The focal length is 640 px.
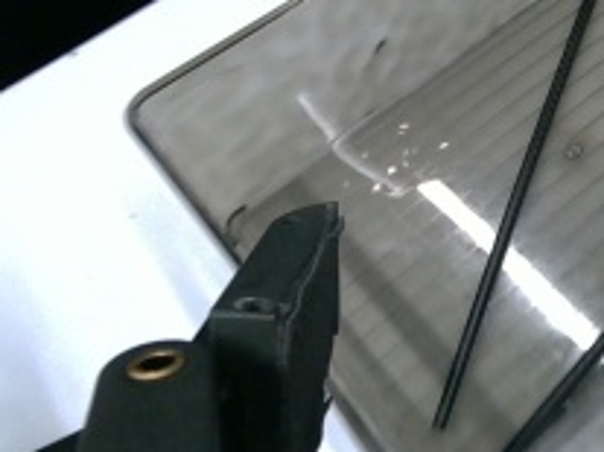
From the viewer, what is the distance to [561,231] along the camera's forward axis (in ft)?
0.744

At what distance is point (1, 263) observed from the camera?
0.991ft

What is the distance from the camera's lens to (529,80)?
0.864 ft

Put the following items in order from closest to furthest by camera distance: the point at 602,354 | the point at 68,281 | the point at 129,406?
1. the point at 129,406
2. the point at 602,354
3. the point at 68,281

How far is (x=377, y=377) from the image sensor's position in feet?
0.733

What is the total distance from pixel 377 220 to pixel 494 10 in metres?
0.112

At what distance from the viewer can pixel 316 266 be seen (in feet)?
0.277

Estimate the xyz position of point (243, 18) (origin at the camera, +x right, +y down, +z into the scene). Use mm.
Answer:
(-29, -108, 338)

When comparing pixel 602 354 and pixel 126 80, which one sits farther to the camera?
pixel 126 80

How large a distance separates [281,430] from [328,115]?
0.662ft

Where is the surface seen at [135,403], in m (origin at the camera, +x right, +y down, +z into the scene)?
(-0.016, 0.017, 0.066)

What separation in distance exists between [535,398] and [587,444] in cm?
2.2

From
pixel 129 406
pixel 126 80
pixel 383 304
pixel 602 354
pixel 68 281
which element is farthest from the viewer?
pixel 126 80

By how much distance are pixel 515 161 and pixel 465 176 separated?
0.83 inches

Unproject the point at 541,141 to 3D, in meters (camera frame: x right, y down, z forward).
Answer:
(0.097, -0.034, 0.246)

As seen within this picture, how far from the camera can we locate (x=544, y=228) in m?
0.229

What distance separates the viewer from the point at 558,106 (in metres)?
0.253

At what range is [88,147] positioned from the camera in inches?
12.70

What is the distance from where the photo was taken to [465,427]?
0.677 ft

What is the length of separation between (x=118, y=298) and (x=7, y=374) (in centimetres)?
4.9

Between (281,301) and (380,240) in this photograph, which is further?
(380,240)

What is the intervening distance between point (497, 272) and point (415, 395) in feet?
0.176

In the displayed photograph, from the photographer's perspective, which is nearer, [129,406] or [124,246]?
[129,406]
